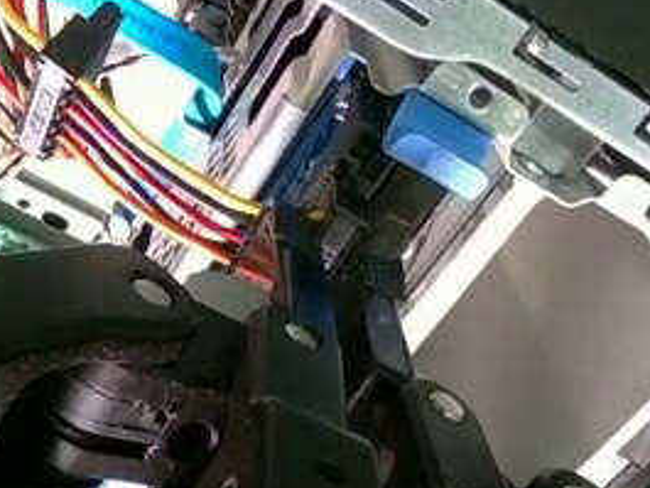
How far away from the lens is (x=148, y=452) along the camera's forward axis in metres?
0.113

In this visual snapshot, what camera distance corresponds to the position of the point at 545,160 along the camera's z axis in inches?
6.47

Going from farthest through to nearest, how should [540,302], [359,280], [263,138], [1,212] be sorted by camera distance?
[1,212] → [540,302] → [263,138] → [359,280]

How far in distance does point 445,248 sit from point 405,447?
62mm

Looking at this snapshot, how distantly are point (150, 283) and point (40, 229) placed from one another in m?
0.220

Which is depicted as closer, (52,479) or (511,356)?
(52,479)

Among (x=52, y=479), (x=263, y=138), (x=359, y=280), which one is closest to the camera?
(x=52, y=479)

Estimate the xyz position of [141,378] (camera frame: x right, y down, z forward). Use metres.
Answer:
(-0.021, 0.015, 0.107)

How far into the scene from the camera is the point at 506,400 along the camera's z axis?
0.822 ft

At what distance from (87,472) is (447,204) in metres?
0.081

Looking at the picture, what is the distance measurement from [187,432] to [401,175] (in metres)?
0.065

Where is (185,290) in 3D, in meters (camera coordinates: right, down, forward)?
(-0.017, 0.006, 0.118)

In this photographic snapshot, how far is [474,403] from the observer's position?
26.7 cm

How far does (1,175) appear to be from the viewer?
306mm

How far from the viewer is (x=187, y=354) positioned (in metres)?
0.114

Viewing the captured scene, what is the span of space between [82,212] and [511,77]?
0.692 feet

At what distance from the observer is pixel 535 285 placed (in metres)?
0.268

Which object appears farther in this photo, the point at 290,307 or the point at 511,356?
the point at 511,356

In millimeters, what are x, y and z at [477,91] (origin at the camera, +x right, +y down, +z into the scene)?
(23, -23, 153)

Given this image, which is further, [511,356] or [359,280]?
[511,356]

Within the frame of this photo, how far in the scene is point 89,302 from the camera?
0.337 ft

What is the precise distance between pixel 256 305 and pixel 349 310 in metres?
0.020

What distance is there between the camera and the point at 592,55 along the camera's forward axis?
0.136 metres
